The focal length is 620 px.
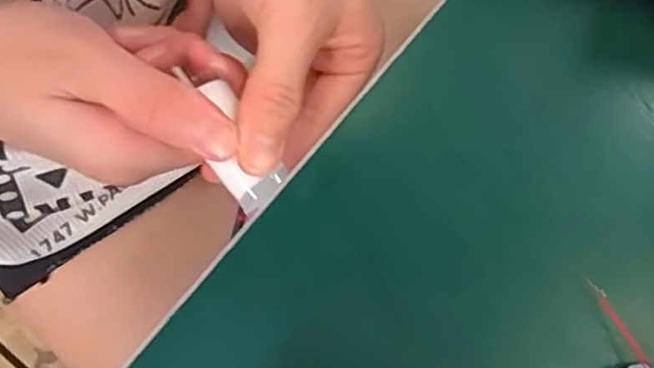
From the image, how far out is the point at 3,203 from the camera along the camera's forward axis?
38.8 cm

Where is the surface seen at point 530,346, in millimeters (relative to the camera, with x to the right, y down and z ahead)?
(66, 52, 194)

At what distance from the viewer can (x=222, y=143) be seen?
216mm

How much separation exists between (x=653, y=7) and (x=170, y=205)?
340 millimetres

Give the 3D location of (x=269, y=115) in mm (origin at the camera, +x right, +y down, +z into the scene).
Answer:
(-18, -24, 214)

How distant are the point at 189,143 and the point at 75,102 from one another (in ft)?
0.124

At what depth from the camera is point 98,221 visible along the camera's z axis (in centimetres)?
42.7

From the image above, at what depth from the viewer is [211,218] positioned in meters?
0.454

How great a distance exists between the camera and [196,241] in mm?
451

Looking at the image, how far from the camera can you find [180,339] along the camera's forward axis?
208 millimetres

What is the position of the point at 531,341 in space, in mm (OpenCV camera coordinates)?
(66, 50, 194)

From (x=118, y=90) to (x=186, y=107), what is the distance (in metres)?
0.022

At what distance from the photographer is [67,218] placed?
1.375ft

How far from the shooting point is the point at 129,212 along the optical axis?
17.08 inches

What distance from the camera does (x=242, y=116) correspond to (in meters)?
0.216

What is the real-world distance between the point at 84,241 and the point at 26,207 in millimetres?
48

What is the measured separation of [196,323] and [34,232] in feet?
0.797
